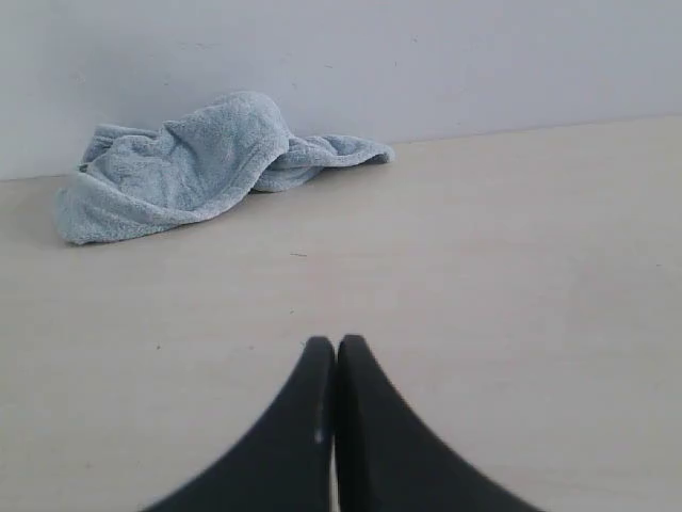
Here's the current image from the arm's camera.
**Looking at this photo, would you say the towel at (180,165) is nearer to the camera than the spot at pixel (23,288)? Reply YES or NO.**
NO

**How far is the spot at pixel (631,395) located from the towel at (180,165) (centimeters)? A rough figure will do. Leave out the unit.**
48

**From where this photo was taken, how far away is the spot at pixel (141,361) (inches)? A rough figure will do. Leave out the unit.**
16

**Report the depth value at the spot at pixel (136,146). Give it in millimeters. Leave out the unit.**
597

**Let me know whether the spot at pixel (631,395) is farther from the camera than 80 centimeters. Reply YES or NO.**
NO

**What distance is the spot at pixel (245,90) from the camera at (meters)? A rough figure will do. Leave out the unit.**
0.66

